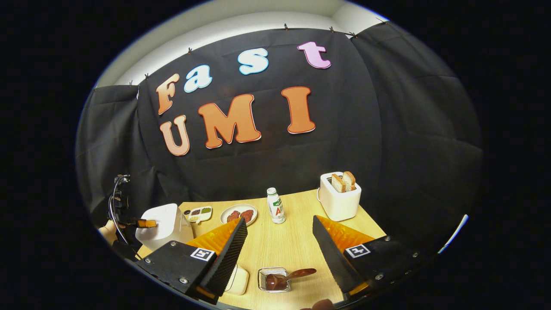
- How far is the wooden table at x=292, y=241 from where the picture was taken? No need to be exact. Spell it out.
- three hundred ninety-three millimetres
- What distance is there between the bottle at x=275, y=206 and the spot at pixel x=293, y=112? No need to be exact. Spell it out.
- five hundred twenty-five millimetres
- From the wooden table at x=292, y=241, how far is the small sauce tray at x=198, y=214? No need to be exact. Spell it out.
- five hundred fifty-five millimetres
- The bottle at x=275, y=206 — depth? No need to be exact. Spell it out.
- four hundred eighty-two millimetres
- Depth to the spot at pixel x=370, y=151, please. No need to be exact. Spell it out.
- seven hundred fifty millimetres
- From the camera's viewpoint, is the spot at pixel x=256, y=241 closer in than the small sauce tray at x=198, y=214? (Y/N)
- Y
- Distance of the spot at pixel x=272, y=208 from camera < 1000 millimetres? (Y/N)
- Y
